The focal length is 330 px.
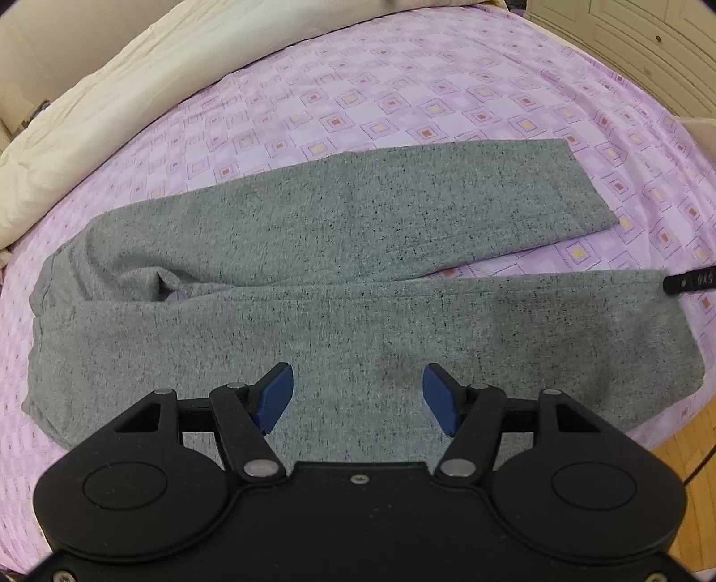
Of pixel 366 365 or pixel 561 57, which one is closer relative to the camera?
pixel 366 365

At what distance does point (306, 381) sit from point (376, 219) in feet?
0.497

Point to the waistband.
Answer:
[43, 286]

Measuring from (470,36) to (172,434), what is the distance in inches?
26.36

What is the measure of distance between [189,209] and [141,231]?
69mm

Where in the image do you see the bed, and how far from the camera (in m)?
(402,90), 0.377 m

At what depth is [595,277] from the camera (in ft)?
0.649

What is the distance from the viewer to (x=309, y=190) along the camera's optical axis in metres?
0.325

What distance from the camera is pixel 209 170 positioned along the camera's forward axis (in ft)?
1.245

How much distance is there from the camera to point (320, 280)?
27.7 cm

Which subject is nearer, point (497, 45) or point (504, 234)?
point (504, 234)

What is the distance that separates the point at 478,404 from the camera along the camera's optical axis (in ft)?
0.293

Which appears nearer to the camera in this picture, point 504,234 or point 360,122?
point 504,234

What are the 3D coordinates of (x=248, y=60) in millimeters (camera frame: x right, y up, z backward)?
(-211, 455, -492)

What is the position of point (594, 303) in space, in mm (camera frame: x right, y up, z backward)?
(167, -3, -195)

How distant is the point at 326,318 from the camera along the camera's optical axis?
252 millimetres

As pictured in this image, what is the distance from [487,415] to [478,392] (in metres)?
0.018

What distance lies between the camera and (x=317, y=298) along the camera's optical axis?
0.256m

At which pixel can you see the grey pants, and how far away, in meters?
[339,278], 0.276 meters

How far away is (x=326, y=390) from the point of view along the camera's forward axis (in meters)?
0.242
